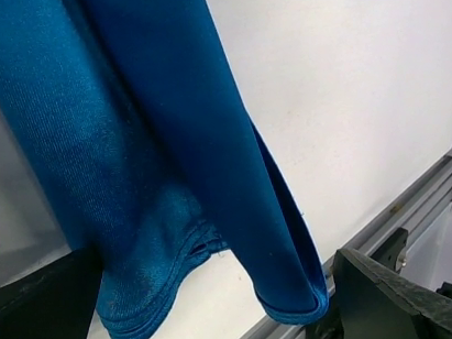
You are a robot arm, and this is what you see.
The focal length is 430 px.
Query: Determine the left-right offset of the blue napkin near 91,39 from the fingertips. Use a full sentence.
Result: Seen from the wrist camera, the blue napkin near 91,39 is offset from the fingertips by 3.7cm left.
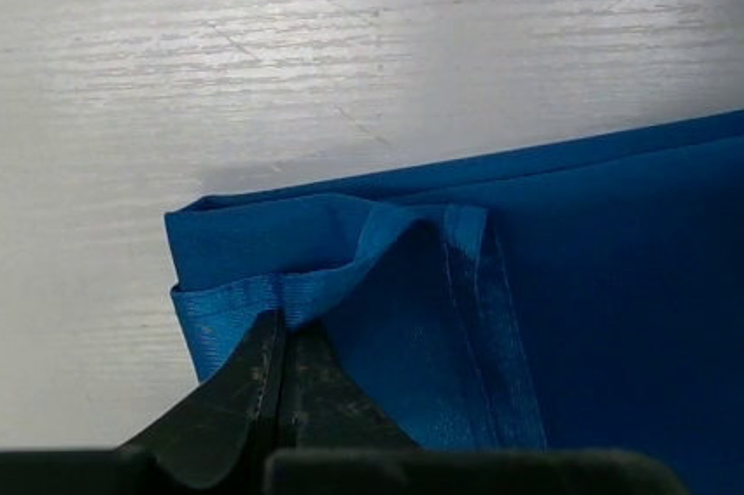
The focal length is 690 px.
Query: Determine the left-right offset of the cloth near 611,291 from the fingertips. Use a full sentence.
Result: Seen from the wrist camera, the cloth near 611,291 is offset from the fingertips by 6.8cm right.
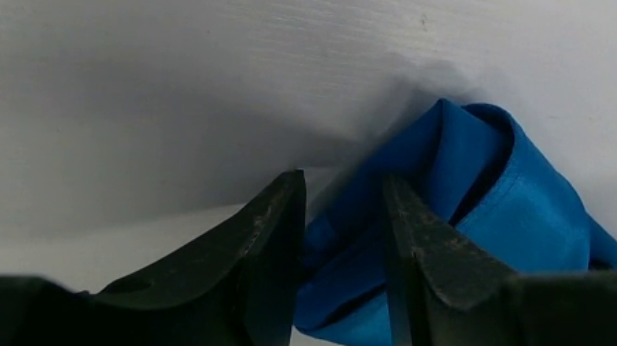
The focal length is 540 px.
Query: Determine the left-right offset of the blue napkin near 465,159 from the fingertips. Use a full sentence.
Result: Seen from the wrist camera, the blue napkin near 465,159 is offset from the fingertips by 3.3cm right.
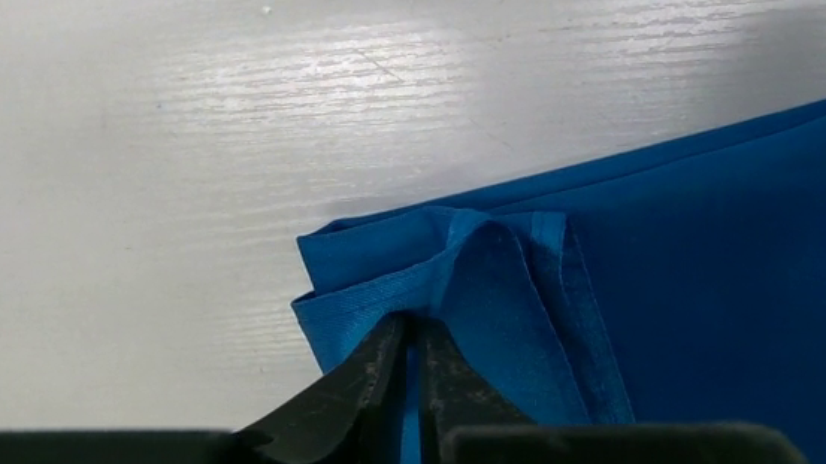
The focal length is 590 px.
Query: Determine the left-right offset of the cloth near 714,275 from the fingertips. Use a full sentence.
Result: Seen from the wrist camera, the cloth near 714,275 is offset from the fingertips by 8.2cm right.
